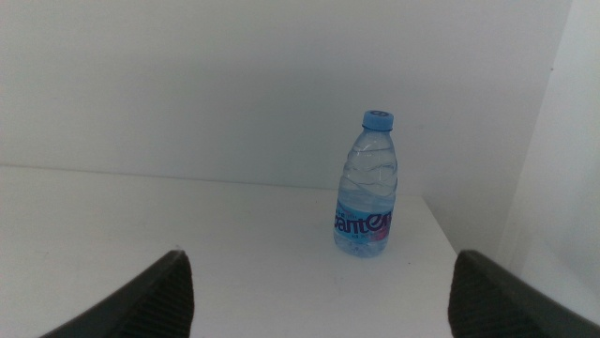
Still short of the bottle at (369, 176) after the jaws advance 8.2 inches straight ahead? Write 1 for yes and 0 for no.
Answer: 1
The bottle at (369, 176) on the left side of the tool? Write 1 for yes and 0 for no.
Answer: 0
